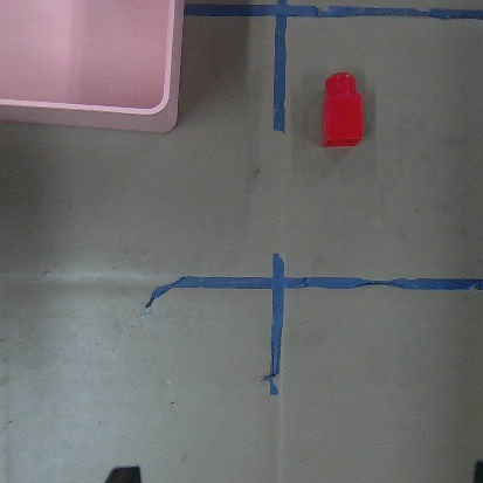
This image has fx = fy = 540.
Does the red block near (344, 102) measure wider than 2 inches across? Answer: no
